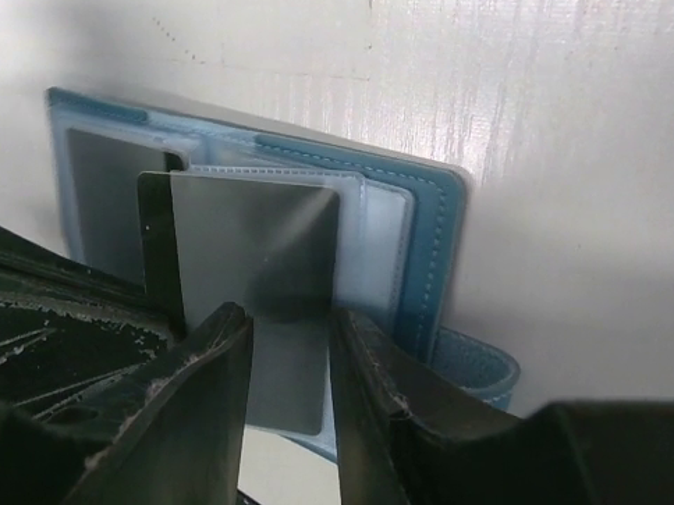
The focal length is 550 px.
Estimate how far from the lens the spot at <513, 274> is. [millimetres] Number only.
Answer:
127
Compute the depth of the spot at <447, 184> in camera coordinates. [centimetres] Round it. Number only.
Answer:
13
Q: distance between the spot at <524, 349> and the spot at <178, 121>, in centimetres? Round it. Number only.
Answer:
12
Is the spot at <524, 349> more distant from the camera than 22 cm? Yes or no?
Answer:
No
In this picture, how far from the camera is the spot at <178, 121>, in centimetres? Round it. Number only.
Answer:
17
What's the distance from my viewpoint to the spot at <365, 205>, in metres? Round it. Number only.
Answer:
0.13
